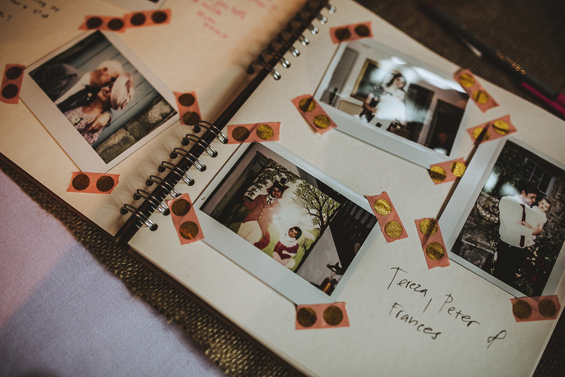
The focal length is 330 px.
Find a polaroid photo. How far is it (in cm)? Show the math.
Pixel: (286, 223)
Endpoints: (214, 178), (357, 265)
Size in pixels = √((357 - 214)² + (265 - 178)²) = 167 px
Actual size ≈ 10.3 cm
Depth = focal length · actual size / size in pixels = 330 · 10.3 / 167 = 20.4 cm
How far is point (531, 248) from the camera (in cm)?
21.5
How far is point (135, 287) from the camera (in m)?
0.21
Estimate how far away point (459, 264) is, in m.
0.21
